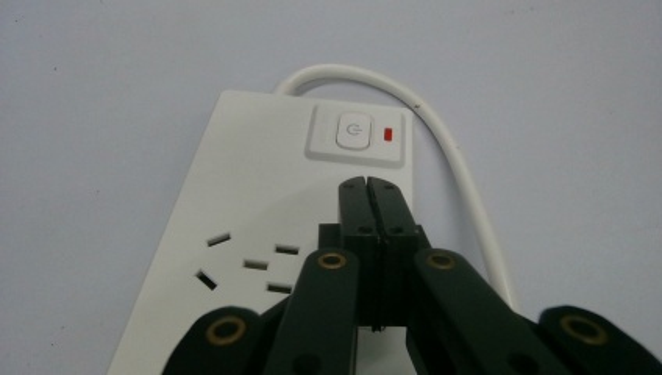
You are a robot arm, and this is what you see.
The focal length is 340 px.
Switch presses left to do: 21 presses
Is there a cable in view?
Yes, there is.
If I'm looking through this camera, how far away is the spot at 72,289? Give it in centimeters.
about 13.0cm
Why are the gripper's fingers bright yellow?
They aren't; they're black.
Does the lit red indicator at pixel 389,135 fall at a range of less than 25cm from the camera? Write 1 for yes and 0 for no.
1
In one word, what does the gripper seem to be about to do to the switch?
Pressing
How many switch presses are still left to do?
21 presses
